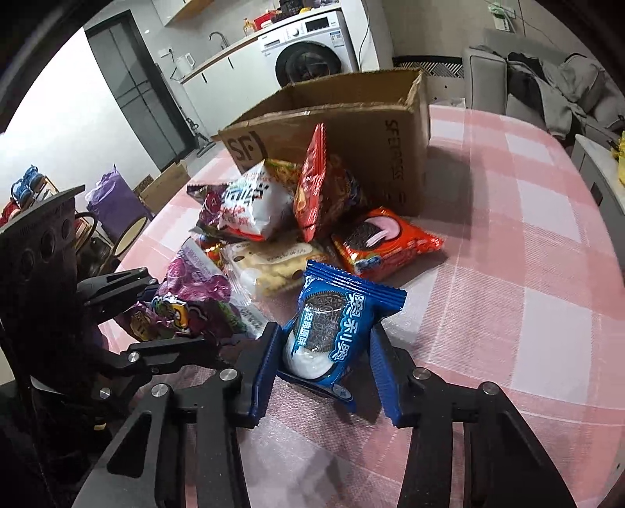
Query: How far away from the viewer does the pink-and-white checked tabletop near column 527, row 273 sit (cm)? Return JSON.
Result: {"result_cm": 17}
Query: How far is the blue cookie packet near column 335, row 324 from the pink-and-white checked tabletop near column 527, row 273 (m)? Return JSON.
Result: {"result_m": 0.20}
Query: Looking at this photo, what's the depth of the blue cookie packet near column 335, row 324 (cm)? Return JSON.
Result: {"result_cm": 11}
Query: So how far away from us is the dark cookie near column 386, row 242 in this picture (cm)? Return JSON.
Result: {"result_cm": 19}
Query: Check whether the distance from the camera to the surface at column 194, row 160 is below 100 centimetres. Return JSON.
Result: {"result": false}
